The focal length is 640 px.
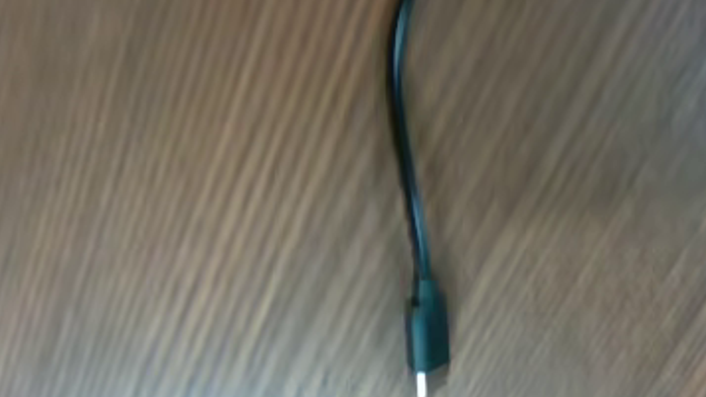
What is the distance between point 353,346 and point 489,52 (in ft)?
0.233

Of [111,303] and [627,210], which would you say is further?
[111,303]

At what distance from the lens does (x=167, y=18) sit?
0.468 ft

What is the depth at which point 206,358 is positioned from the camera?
0.497 ft

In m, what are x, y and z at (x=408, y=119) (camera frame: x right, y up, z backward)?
(0.012, 0.017, -0.136)

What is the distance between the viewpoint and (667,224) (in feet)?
0.427

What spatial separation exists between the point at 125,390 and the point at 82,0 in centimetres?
9.0

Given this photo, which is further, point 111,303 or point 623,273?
point 111,303

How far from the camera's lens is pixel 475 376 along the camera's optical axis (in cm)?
14.1

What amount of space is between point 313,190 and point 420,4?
45mm

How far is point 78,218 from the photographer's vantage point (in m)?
0.152

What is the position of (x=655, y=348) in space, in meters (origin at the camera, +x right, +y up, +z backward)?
(0.066, -0.033, -0.134)

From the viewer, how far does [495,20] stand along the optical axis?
5.16 inches

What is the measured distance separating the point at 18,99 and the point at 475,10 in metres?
0.104

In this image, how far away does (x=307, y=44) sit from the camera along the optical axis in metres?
0.138

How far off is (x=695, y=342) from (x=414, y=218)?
0.066 m

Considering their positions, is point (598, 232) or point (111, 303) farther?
point (111, 303)

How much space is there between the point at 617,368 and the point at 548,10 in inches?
3.06

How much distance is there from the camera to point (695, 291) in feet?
0.429

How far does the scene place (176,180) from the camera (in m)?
0.147

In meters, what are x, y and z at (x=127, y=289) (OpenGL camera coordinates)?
(-0.052, -0.021, -0.152)
